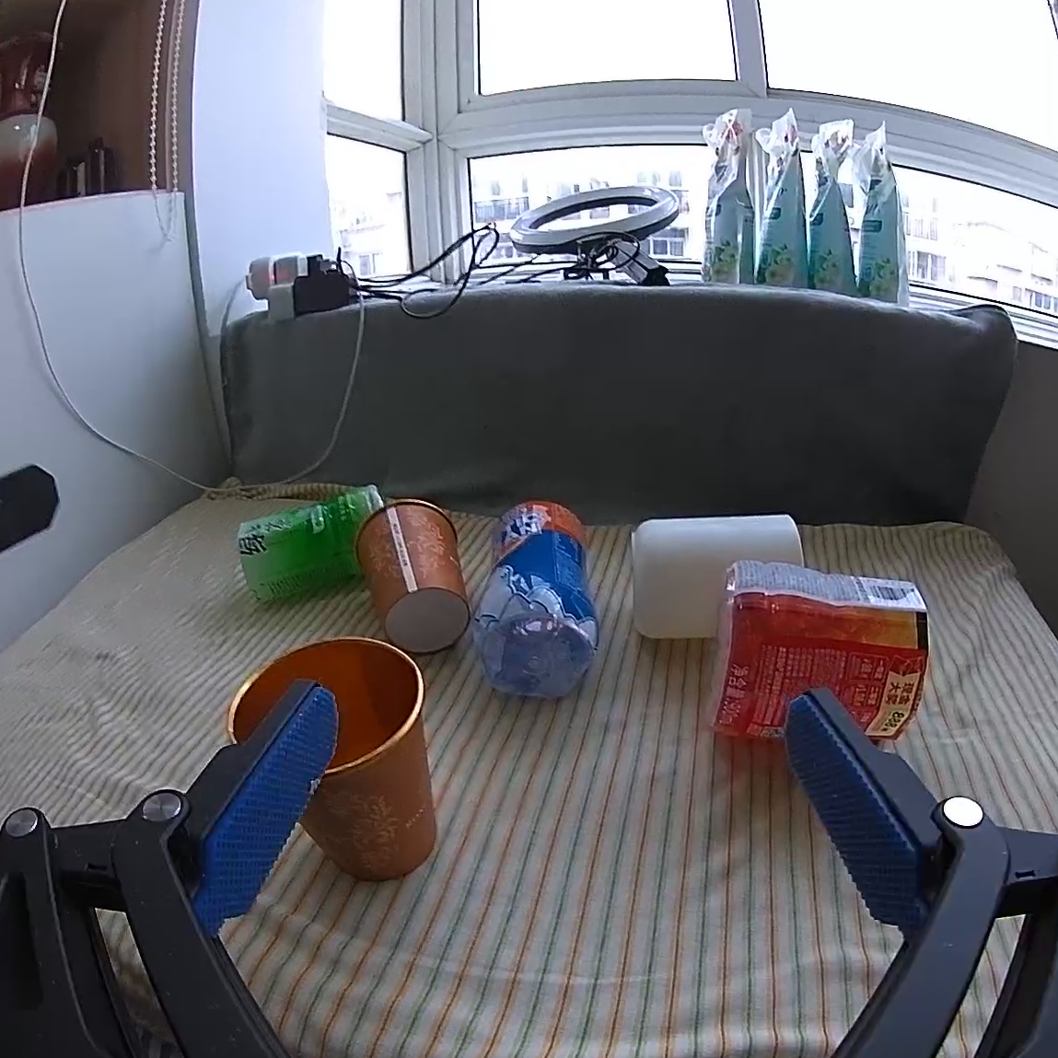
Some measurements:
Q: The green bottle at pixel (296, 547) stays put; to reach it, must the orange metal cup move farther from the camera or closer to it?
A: farther
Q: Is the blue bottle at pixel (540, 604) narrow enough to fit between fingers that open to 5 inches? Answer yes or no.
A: yes
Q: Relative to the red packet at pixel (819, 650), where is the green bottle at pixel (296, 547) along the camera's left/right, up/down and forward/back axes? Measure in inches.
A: left 12; up 2; forward 7
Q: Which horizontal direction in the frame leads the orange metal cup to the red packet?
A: right
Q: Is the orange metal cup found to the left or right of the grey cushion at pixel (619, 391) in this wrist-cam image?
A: left
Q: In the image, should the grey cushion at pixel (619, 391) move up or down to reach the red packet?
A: down
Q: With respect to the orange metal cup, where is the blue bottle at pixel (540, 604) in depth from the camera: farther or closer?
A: farther
